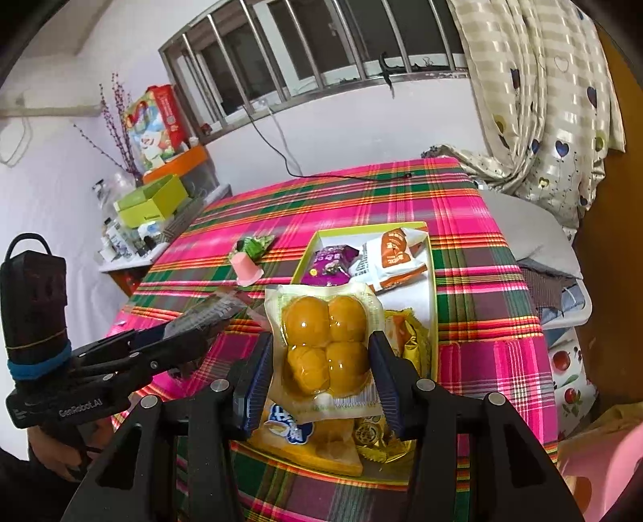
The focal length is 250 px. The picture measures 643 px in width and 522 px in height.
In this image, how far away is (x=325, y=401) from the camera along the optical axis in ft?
0.346

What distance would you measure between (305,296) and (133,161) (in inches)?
48.58

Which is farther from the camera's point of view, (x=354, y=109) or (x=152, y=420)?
(x=354, y=109)

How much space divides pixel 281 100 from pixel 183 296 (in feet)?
2.330

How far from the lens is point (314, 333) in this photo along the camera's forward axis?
111mm

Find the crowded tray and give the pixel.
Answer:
(437, 257)

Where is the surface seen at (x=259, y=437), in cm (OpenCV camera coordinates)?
(-4.7, 12.5, 15.4)

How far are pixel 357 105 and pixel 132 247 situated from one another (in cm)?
91.4

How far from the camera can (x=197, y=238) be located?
22.57 inches

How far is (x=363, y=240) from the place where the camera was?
1.066ft

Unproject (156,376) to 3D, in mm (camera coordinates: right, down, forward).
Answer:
(-237, 148, 276)

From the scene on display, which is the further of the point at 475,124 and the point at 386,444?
the point at 475,124

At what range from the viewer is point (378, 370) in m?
0.097

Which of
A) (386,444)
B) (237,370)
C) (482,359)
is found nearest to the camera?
(237,370)

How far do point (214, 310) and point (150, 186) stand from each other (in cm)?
72.4

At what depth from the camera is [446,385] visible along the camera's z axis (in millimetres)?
172

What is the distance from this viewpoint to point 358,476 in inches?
4.90

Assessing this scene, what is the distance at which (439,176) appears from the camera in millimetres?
436
